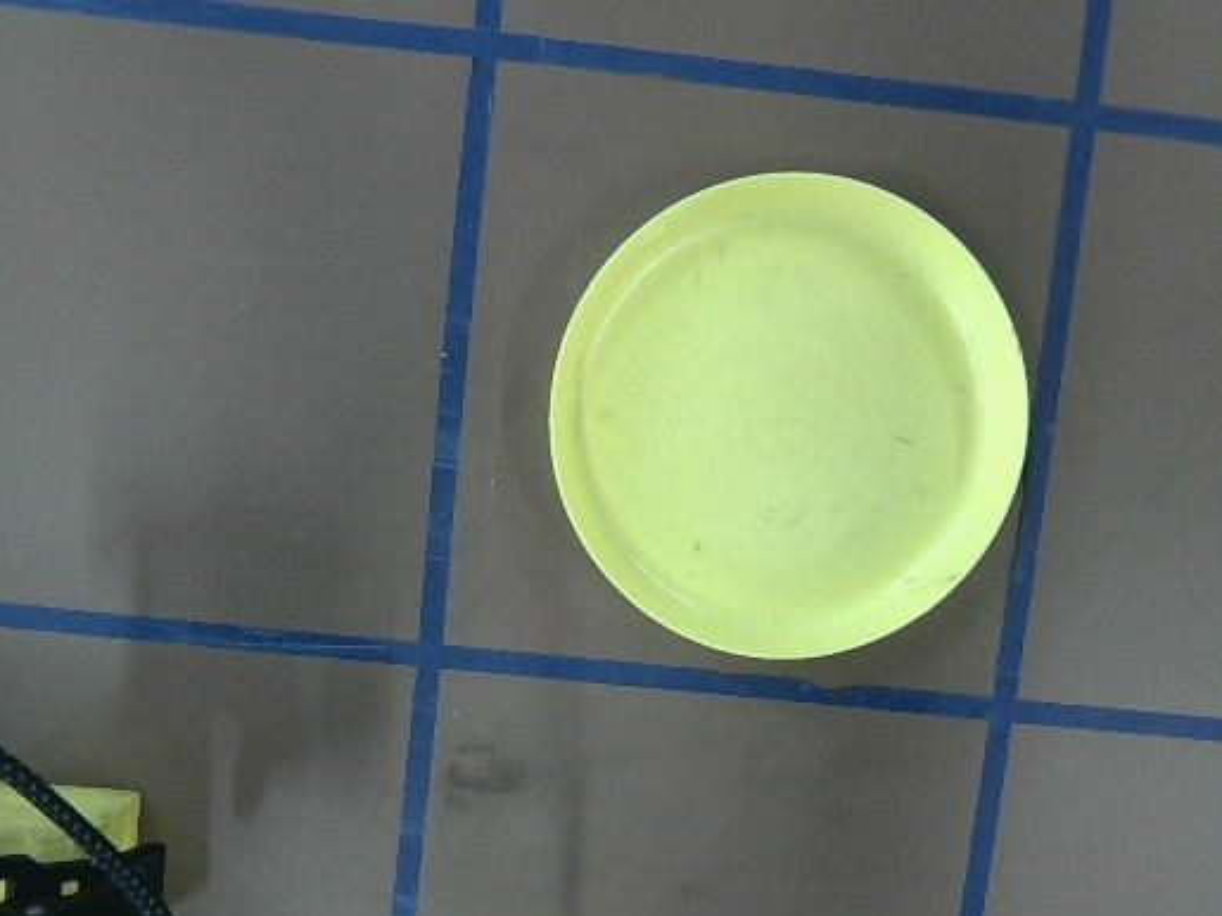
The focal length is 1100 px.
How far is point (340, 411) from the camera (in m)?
0.43
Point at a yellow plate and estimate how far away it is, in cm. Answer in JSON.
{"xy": [791, 378], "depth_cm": 43.4}
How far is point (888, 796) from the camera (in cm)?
45.9
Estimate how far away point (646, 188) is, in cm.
42.7
